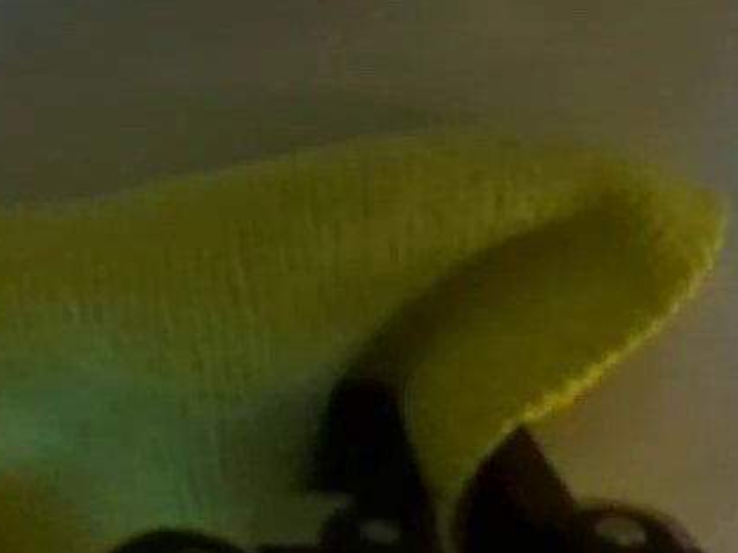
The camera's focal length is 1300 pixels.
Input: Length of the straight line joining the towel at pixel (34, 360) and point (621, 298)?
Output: 7.1 cm.
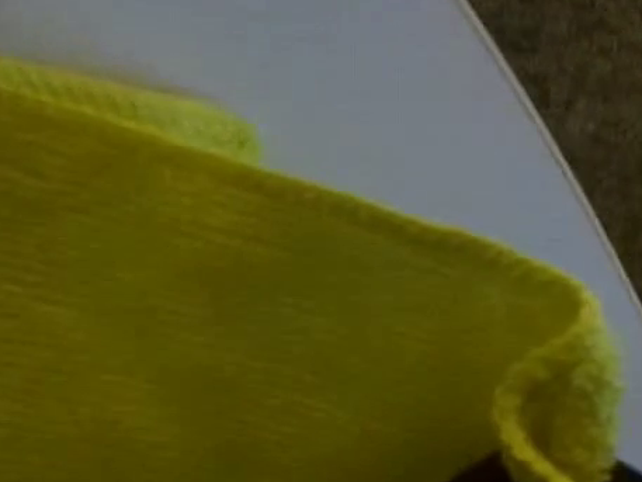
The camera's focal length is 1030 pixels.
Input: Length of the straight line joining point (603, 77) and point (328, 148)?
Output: 115.4 cm.
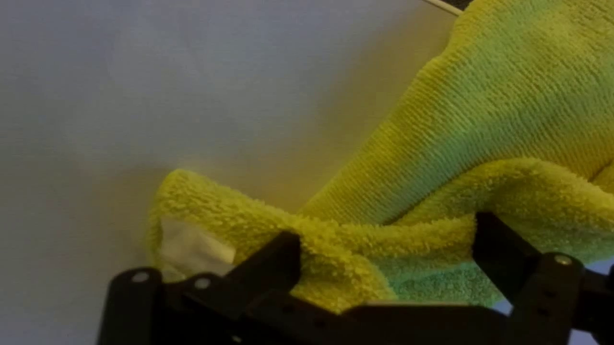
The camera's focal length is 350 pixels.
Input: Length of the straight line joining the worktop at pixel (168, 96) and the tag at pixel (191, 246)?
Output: 6.5 cm.
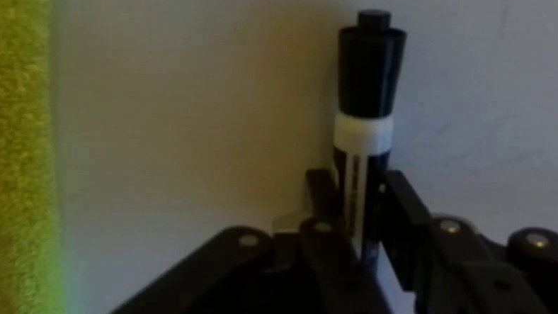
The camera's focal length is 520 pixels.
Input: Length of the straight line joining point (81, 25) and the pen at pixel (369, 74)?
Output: 8.9 cm.
